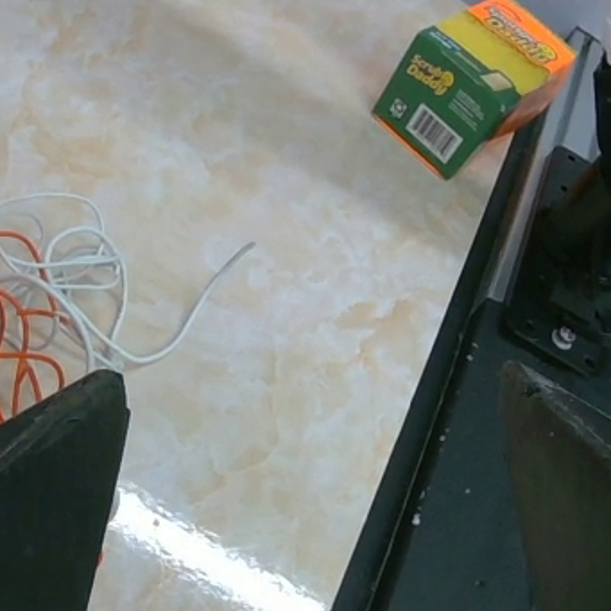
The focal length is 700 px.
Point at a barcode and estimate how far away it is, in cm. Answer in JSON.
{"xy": [432, 133], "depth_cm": 44.7}
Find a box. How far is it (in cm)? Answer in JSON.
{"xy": [481, 74], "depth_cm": 41.8}
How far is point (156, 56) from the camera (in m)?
0.423
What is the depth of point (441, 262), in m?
0.414
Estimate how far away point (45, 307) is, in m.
0.304
